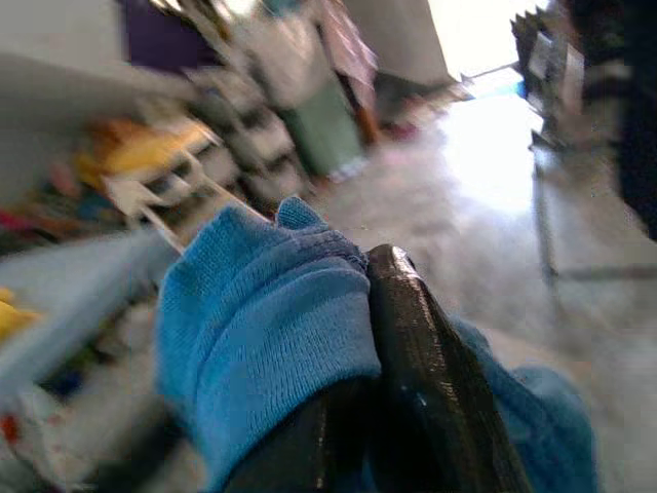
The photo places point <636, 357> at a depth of 0.894 metres.
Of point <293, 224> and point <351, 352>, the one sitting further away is point <293, 224>.
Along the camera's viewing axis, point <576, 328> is 1.013 metres out.
